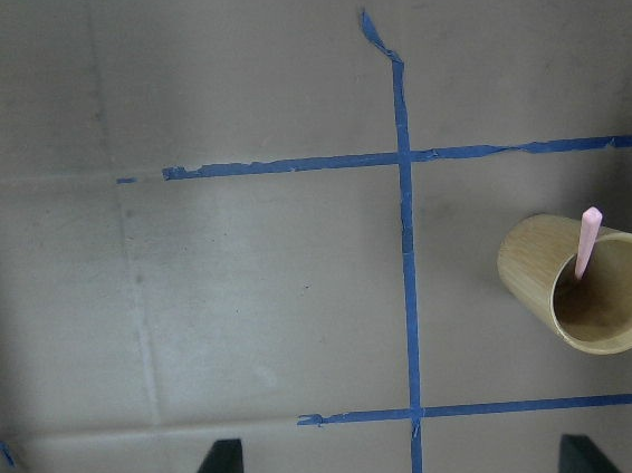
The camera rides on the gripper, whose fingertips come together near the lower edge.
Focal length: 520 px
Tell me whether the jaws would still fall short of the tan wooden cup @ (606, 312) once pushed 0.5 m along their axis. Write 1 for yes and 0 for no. 0
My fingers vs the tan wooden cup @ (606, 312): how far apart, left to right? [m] It's 0.174 m to the right.
